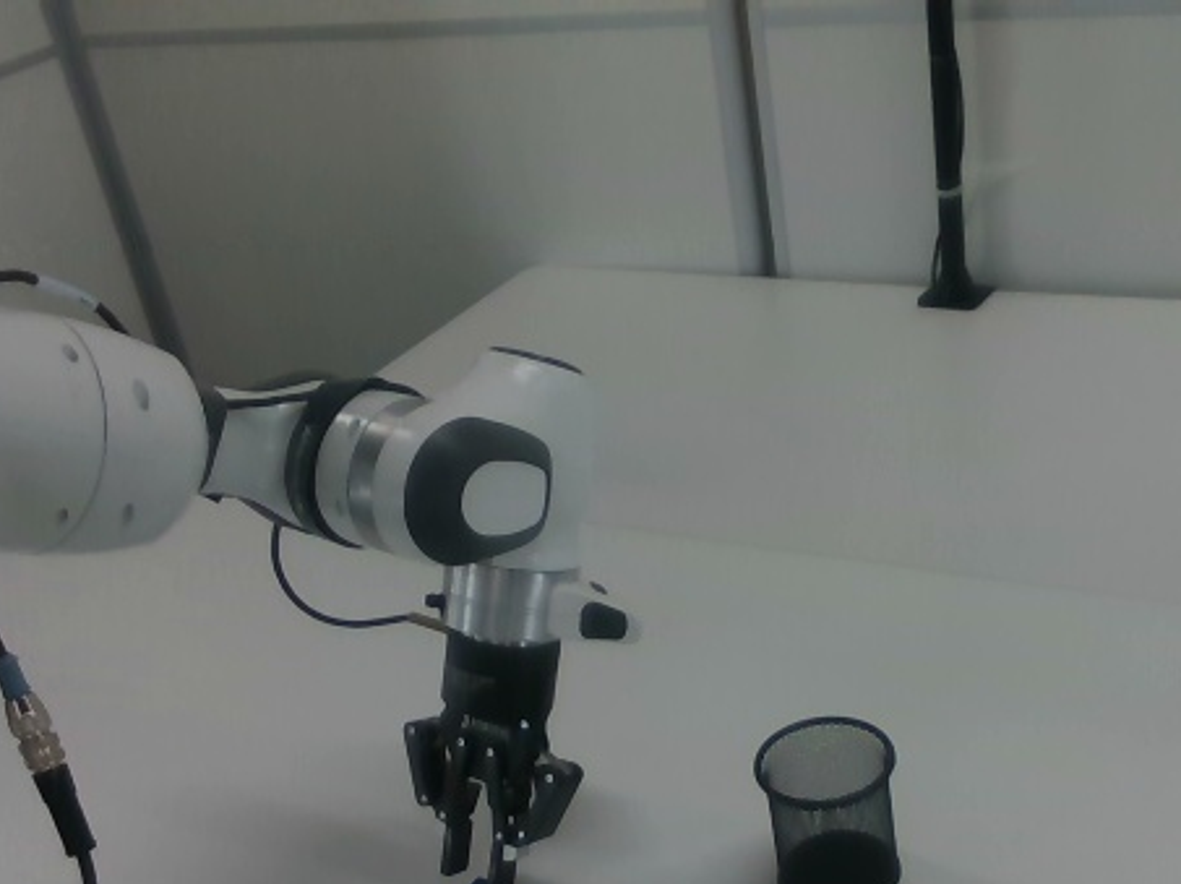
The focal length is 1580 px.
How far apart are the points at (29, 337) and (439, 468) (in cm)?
25.7
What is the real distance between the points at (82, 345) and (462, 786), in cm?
44.4
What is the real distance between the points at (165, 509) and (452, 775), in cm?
36.4
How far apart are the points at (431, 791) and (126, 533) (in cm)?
38.8
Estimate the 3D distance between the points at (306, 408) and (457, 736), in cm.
24.1
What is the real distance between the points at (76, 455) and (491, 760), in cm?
40.5
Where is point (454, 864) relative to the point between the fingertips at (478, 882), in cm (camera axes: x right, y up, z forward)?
-1.7, 1.2, 0.3
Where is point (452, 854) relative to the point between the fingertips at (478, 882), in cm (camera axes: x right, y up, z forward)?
-1.8, 2.0, -0.2
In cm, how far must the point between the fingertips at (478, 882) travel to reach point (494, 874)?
2.8
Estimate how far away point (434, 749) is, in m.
1.085
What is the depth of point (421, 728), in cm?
108.2
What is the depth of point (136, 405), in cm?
71.3
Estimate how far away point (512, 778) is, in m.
1.044
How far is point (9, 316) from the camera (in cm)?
69.1
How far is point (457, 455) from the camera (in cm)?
90.4
